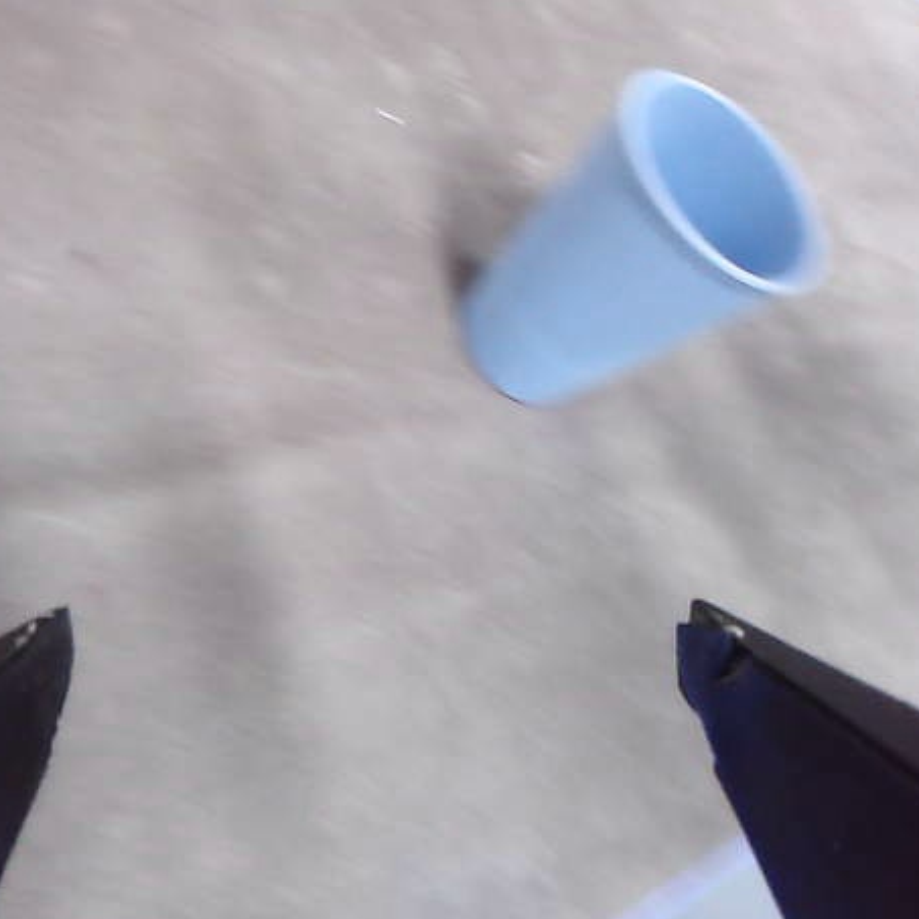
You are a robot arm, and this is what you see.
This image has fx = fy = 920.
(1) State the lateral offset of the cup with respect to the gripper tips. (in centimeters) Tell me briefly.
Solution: Maybe 9 centimetres to the right.
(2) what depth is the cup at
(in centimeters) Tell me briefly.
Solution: Its depth is about 26 centimetres.
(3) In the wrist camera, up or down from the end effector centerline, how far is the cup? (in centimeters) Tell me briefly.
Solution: The cup is 4 centimetres up.
